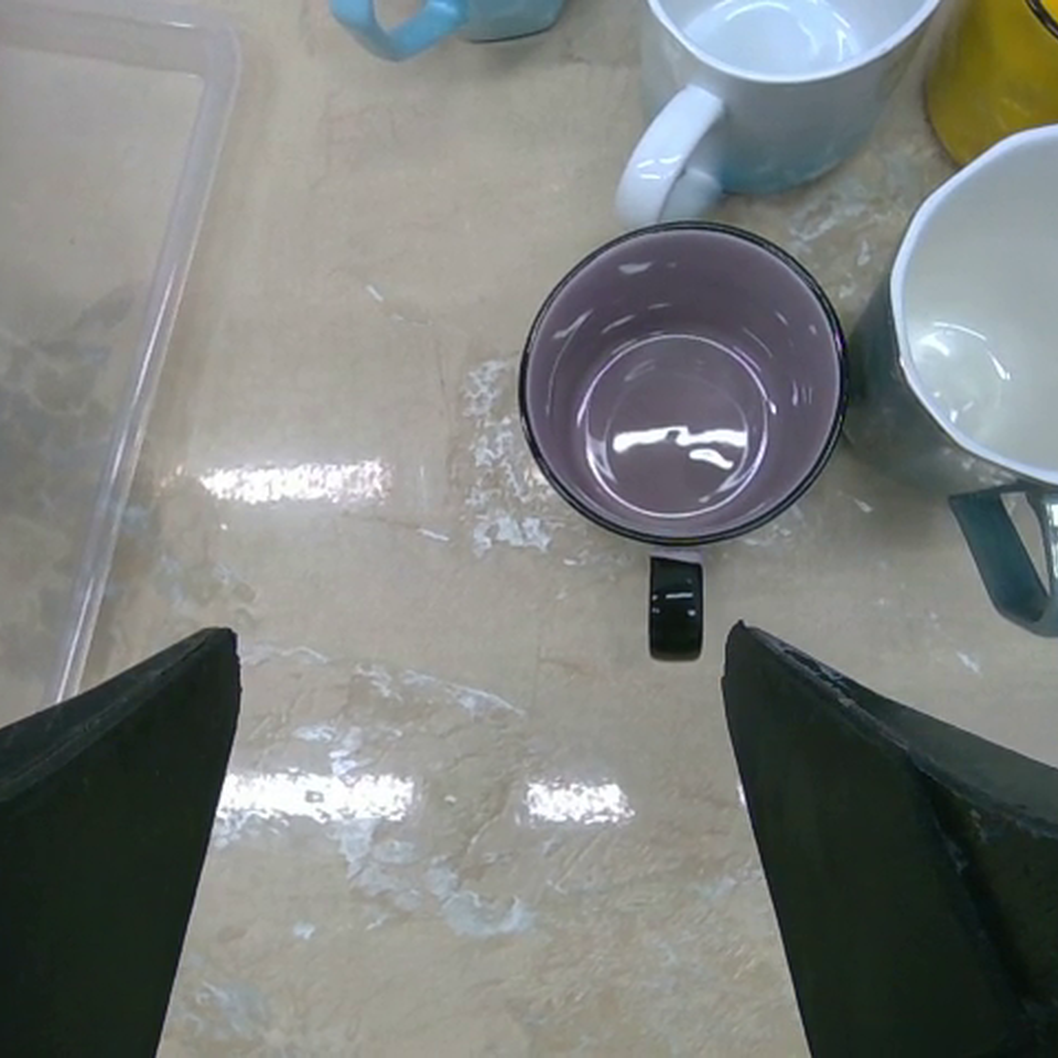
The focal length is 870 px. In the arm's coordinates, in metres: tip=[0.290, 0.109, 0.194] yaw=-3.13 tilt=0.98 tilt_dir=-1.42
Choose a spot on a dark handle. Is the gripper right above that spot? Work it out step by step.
Dark handle: at (677, 583)
Spot straight below the gripper: (584, 632)
Error right in the image ~ 0.034 m
Error up in the image ~ 0.015 m
Image right, in the arm's axes = (cos(yaw), sin(yaw)) = (cos(-3.13), sin(-3.13)) = (-1.000, -0.012)
Image up, in the arm's axes = (-sin(yaw), cos(yaw)) = (0.012, -1.000)
Move = error right * image right + error up * image up = 0.034 * (-1.000, -0.012) + 0.015 * (0.012, -1.000) = (-0.034, -0.015) m
Goal = tip + move = (0.290, 0.109) + (-0.034, -0.015) = (0.256, 0.094) m
Distance to move = sqrt((-0.034)**2 + (-0.015)**2) = 0.037 m
Lined up (within 0.02 m)? 0.037 >= 0.02, so no
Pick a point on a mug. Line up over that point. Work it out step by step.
Mug: at (682, 375)
Spot straight below the gripper: (584, 632)
Error right in the image ~ 0.037 m
Error up in the image ~ 0.092 m
Image right, in the arm's axes = (cos(yaw), sin(yaw)) = (cos(-3.13), sin(-3.13)) = (-1.000, -0.012)
Image up, in the arm's axes = (-sin(yaw), cos(yaw)) = (0.012, -1.000)
Move = error right * image right + error up * image up = 0.037 * (-1.000, -0.012) + 0.092 * (0.012, -1.000) = (-0.036, -0.092) m
Goal = tip + move = (0.290, 0.109) + (-0.036, -0.092) = (0.254, 0.017) m
Distance to move = sqrt((-0.036)**2 + (-0.092)**2) = 0.099 m
Lined up already (within 0.02 m)? 0.099 >= 0.02, so no
